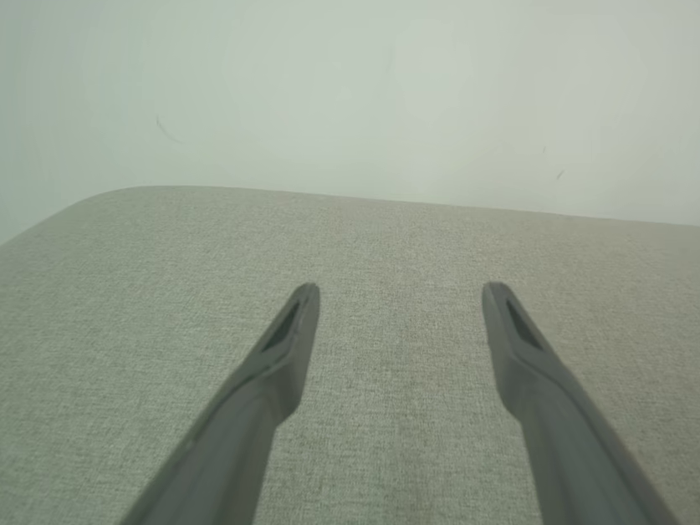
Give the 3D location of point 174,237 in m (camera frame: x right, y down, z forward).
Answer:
(-0.148, -0.021, 0.359)

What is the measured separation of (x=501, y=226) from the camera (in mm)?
399

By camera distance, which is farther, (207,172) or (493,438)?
(207,172)

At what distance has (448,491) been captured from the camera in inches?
6.80

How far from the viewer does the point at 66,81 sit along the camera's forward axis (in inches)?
23.71

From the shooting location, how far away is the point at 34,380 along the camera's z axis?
0.746ft

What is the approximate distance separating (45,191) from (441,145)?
2.065 ft

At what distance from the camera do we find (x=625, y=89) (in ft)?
1.720

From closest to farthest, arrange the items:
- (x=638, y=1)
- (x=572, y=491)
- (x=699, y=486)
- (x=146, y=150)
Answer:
(x=572, y=491) → (x=699, y=486) → (x=638, y=1) → (x=146, y=150)

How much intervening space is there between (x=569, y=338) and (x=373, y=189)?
43.4cm

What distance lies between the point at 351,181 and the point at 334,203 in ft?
0.630

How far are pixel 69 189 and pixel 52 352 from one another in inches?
21.28

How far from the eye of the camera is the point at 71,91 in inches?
23.97

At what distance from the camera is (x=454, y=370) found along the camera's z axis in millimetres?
225

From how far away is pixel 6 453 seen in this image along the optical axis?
19.2 cm

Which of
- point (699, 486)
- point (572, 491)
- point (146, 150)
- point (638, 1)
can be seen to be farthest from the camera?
point (146, 150)

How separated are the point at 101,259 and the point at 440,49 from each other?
46.9cm

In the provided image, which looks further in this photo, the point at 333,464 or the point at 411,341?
the point at 411,341

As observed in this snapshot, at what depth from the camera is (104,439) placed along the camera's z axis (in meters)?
0.197

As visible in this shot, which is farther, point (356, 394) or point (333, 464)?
point (356, 394)

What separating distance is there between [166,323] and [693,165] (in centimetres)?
72.7

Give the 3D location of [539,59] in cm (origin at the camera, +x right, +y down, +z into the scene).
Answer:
(25.4, -27.5, 52.4)

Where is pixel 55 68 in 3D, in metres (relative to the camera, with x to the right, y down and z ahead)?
(-0.406, -0.268, 0.596)
